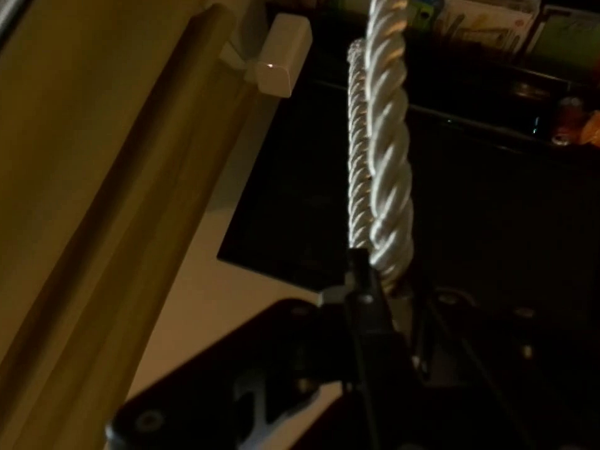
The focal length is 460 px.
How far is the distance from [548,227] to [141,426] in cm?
147.5

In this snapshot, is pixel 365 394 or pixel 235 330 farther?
pixel 235 330

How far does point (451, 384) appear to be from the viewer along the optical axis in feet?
0.36

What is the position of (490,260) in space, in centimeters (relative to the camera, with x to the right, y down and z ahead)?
(55.2, 10.5, 133.9)

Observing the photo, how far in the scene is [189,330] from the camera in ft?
4.63

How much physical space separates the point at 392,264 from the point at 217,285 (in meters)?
1.33

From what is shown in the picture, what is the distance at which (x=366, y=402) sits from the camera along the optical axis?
80 millimetres

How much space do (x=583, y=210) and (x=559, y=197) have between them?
0.07 meters

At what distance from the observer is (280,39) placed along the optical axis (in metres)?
1.42

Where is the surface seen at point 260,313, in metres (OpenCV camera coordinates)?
(-0.010, 0.022, 0.116)

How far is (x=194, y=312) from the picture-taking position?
1423mm

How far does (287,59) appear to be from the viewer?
139.4 cm

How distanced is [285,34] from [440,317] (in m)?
1.44

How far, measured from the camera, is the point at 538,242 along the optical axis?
133.9 centimetres

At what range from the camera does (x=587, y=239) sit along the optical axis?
1.33 m

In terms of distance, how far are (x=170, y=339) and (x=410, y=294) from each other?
1381 millimetres

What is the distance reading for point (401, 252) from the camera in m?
0.15

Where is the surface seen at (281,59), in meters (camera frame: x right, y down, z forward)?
(-0.056, -0.502, 1.393)
